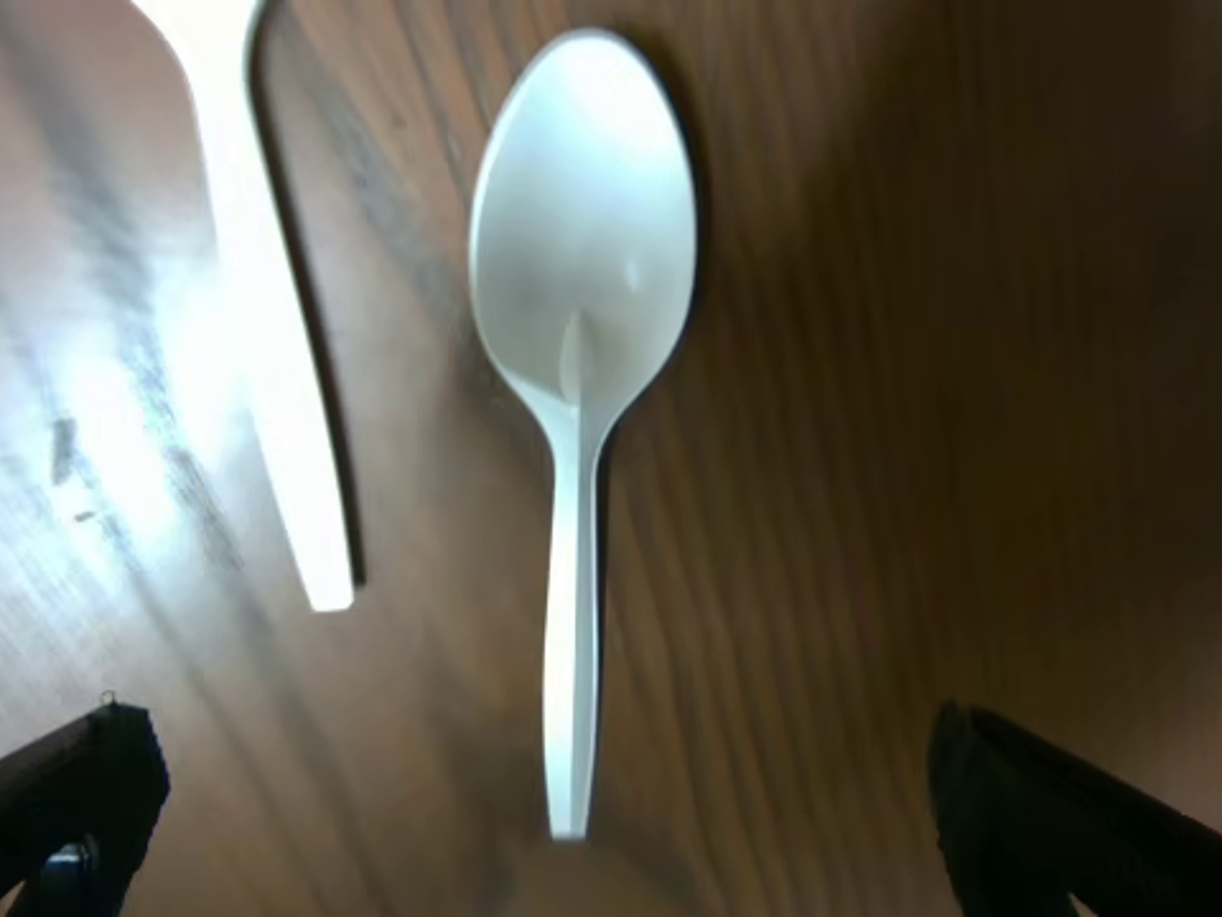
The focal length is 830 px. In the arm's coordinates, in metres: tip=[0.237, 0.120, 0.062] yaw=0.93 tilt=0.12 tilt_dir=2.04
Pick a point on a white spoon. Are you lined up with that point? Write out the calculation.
White spoon: at (250, 271)
Spot straight below the gripper: (513, 502)
Offset right in the picture: about -0.046 m
Offset up in the picture: about 0.045 m
Picture right, in the arm's axes = (cos(yaw), sin(yaw)) = (cos(0.93), sin(0.93)) = (0.598, 0.802)
Picture up, in the arm's axes = (-sin(yaw), cos(yaw)) = (-0.802, 0.598)
Move = offset right * picture right + offset up * picture up = -0.046 * (0.598, 0.802) + 0.045 * (-0.802, 0.598) = (-0.064, -0.010) m
Goal = tip + move = (0.237, 0.120) + (-0.064, -0.010) = (0.173, 0.110) m
Length of the move = sqrt((-0.064)^2 + (-0.010)^2) = 0.065 m
Lined up (within 0.02 m)? 0.065 >= 0.02, so no
